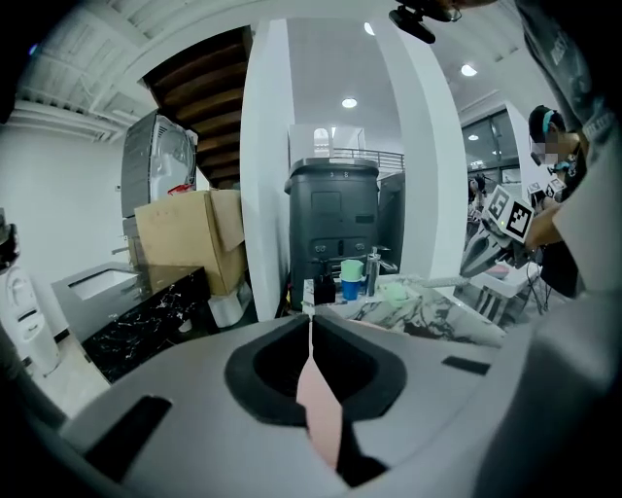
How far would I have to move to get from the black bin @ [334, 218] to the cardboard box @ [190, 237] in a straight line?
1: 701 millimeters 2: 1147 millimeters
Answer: 1
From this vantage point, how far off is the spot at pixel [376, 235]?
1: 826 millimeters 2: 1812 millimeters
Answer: 1
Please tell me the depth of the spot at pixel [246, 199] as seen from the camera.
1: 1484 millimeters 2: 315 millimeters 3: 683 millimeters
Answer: 3
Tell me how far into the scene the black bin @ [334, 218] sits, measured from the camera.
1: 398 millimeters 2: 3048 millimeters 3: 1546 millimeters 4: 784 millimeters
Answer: 4
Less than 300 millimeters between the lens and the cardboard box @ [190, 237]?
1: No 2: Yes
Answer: 1
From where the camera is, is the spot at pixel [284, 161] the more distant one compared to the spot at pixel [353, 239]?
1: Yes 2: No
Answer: 1
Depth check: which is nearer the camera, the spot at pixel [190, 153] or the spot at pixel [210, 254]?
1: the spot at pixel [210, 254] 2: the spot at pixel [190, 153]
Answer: 1
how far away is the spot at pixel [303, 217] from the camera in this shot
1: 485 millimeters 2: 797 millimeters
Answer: 2
